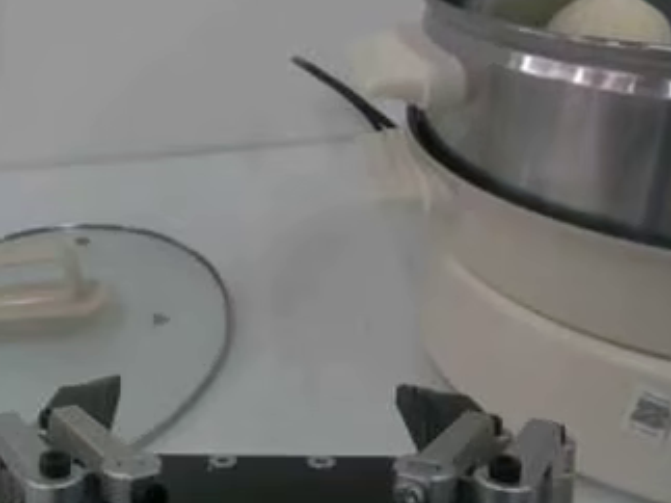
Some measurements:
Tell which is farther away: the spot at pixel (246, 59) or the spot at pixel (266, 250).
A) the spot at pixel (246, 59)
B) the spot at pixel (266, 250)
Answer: A)
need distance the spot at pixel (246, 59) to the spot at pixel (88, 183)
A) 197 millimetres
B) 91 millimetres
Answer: A)
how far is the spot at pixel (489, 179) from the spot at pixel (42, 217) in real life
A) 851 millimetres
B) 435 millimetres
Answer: B)
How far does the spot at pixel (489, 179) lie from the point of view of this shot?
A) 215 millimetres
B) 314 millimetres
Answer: B)
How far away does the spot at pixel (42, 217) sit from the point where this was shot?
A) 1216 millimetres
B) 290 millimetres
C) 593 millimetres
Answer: C)
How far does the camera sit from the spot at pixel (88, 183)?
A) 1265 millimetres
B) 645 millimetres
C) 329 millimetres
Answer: B)
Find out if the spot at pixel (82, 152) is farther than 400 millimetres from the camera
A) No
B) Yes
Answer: B)
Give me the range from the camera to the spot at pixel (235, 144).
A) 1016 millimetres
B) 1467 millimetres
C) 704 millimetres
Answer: C)
